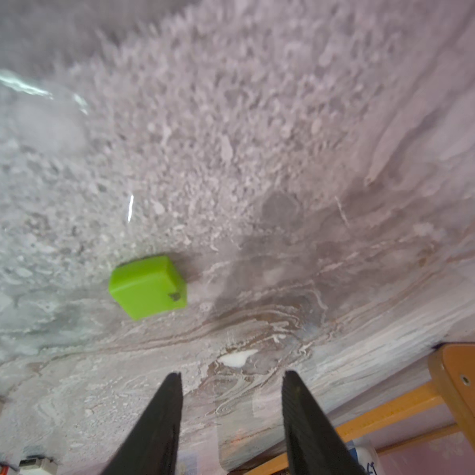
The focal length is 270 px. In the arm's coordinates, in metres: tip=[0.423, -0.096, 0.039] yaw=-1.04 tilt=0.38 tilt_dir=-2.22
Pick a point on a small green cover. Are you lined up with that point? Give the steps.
Small green cover: at (147, 285)
Going straight down, the gripper lands at: (224, 320)
Offset right in the picture ≈ -0.022 m
Offset up in the picture ≈ 0.038 m
Picture right, in the arm's axes = (cos(yaw), sin(yaw)) = (cos(-1.04), sin(-1.04)) = (0.506, -0.862)
Picture up, in the arm's axes = (-sin(yaw), cos(yaw)) = (0.862, 0.506)
Move = offset right * picture right + offset up * picture up = -0.022 * (0.506, -0.862) + 0.038 * (0.862, 0.506) = (0.022, 0.038) m
Goal = tip + move = (0.423, -0.096) + (0.022, 0.038) = (0.445, -0.058) m
Distance to move = sqrt(0.022^2 + 0.038^2) = 0.044 m
Lined up (within 0.02 m)? 0.044 >= 0.02, so no
